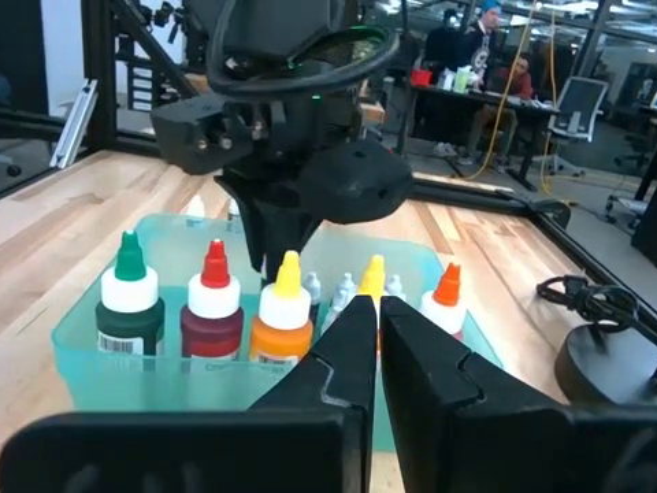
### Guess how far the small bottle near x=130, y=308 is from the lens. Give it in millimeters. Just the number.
217

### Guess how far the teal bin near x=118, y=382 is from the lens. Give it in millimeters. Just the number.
219

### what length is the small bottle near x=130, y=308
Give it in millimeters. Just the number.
61

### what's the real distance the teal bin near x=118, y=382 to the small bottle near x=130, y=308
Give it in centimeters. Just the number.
3.8

